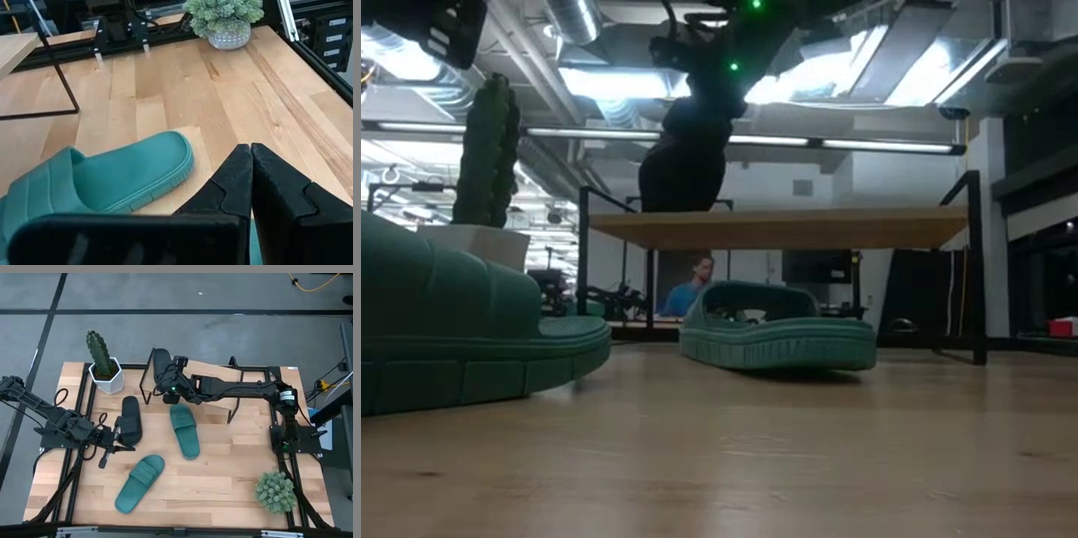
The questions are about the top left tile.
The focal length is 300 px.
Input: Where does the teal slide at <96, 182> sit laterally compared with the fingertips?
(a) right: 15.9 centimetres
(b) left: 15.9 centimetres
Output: (b)
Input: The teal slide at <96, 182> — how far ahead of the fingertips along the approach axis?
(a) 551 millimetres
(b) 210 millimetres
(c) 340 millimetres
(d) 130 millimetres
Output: (b)
